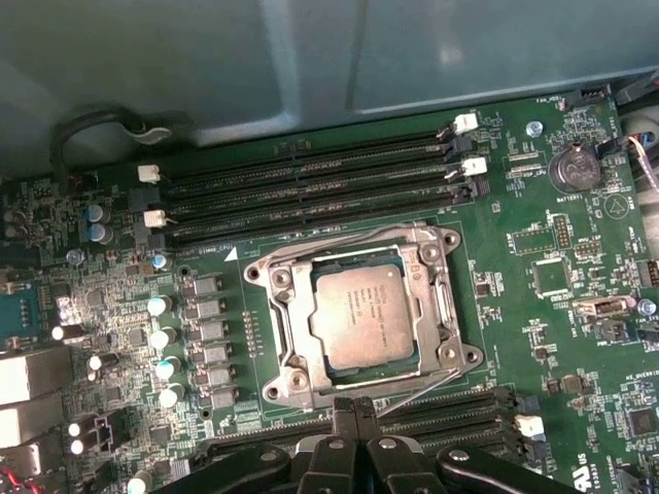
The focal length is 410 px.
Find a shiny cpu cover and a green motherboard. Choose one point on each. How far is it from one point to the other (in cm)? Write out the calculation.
Shiny cpu cover: pixel (362, 317), depth ≈ 18.3 cm
Green motherboard: pixel (535, 340), depth ≈ 19.2 cm
Difference in the image plane ≈ 8.4 cm
Depth difference = 19.2 - 18.3 = 0.9 cm
Distance = √(difference in the image plane² + depth difference²) = √(8.4² + 0.9²) = 8.4 cm
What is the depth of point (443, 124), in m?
0.19
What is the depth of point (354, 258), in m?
0.19
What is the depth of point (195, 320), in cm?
18.9
